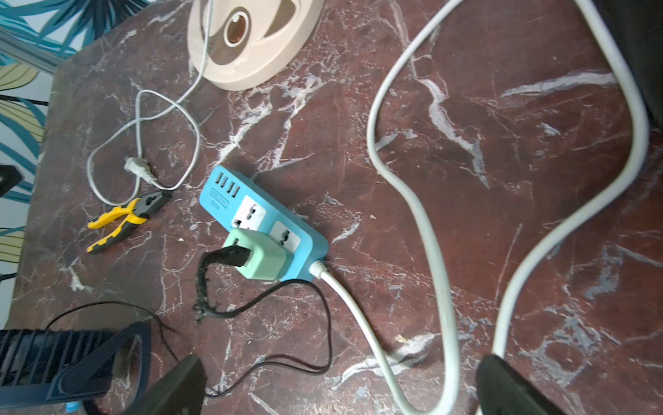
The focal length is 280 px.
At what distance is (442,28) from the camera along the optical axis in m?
0.267

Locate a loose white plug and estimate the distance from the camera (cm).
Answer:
[139, 166], 42.4 cm

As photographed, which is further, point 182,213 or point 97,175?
point 97,175

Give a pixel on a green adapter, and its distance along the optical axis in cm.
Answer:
(261, 256), 22.4 cm

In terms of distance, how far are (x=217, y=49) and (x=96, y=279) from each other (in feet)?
1.230

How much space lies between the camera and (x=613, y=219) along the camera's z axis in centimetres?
18.8

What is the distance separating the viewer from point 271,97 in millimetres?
351

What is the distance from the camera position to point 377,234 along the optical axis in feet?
0.861

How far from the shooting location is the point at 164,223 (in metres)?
0.401

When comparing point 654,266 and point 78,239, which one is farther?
point 78,239

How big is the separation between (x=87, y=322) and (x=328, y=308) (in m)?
0.414

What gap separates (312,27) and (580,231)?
0.323 metres

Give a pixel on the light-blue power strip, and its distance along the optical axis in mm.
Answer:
(261, 217), 288 mm

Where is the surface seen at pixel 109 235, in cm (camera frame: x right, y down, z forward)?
(-34.9, 4.1, 45.7)

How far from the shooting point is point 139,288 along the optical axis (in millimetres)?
402

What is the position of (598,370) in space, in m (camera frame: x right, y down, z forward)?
(0.174, 0.099, 0.179)

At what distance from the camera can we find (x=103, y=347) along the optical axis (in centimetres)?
32.6

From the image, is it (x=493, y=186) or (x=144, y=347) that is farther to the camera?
(x=144, y=347)

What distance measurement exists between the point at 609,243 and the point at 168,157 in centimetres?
49.6

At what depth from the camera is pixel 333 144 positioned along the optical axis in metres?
0.300
